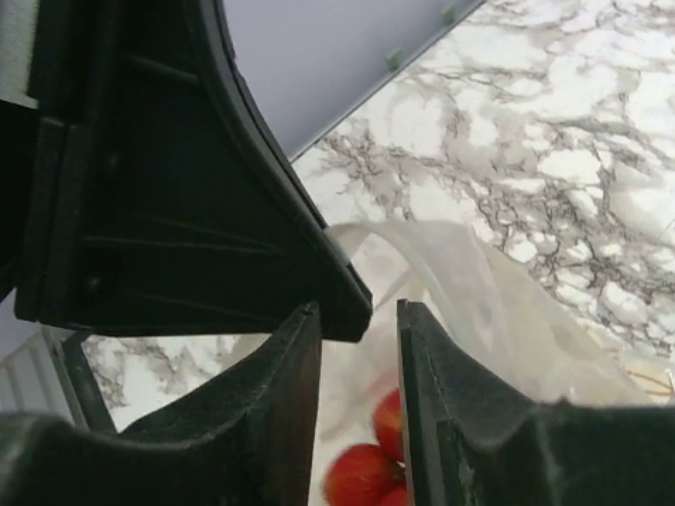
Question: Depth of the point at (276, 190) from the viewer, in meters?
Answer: In camera coordinates, the point at (276, 190) has a depth of 0.132 m.

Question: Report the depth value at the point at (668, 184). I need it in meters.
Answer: The point at (668, 184) lies at roughly 0.426 m from the camera.

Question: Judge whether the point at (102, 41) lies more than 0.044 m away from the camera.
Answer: Yes

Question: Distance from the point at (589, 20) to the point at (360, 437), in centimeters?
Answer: Between the point at (360, 437) and the point at (589, 20), the distance is 50.0 cm.

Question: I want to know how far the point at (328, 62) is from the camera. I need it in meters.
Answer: Seen from the camera, the point at (328, 62) lies at a depth of 0.673 m.

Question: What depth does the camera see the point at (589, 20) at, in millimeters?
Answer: The camera sees the point at (589, 20) at a depth of 581 mm.

